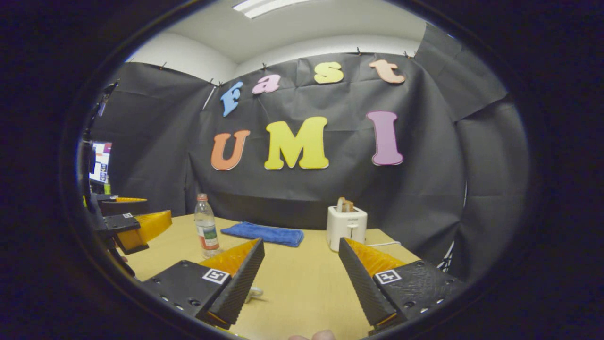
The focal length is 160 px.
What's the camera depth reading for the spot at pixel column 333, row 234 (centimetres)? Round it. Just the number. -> 47
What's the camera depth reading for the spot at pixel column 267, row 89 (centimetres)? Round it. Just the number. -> 95
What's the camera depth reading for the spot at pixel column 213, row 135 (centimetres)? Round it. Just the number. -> 103
